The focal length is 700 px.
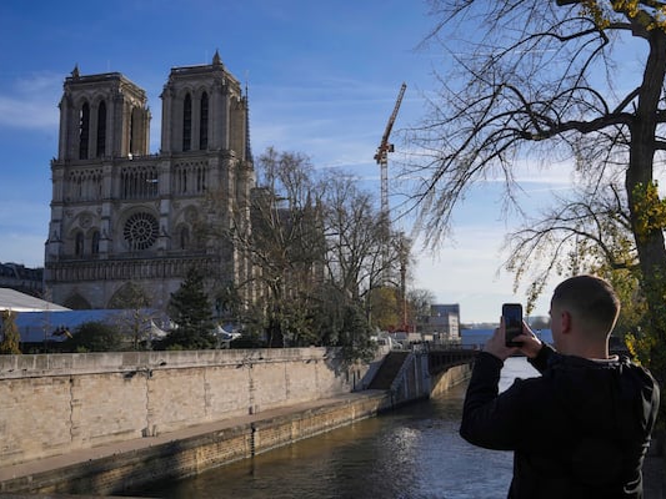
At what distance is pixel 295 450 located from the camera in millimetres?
22842

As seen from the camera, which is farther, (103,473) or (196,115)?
(196,115)

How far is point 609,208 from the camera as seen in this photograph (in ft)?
32.2

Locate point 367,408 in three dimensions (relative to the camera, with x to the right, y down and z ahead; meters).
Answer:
(1.66, 7.54, 33.00)

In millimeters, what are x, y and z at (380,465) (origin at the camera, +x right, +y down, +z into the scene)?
(1381, 6302, 20273)

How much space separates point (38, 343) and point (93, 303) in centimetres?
2950

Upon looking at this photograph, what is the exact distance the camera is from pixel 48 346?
3065cm

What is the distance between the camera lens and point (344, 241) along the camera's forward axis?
1466 inches

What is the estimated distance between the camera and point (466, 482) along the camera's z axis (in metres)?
17.7

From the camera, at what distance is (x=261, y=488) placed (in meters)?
17.2

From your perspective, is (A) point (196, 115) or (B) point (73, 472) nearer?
(B) point (73, 472)

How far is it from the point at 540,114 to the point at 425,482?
45.2 ft

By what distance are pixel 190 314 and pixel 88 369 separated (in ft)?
39.9

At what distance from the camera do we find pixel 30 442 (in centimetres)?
1652

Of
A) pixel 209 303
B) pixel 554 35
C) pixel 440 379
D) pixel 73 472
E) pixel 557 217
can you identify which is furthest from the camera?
pixel 440 379

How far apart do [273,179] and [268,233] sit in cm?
272

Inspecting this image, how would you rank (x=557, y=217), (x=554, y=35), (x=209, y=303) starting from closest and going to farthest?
(x=554, y=35) < (x=557, y=217) < (x=209, y=303)

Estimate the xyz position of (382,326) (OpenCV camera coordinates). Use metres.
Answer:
(4.65, 7.16, 64.92)

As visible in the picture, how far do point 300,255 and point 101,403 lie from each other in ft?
52.2

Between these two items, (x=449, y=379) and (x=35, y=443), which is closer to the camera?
(x=35, y=443)

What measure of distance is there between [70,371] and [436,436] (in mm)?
13825

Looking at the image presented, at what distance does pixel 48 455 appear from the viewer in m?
16.9

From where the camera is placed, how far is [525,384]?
7.18 ft
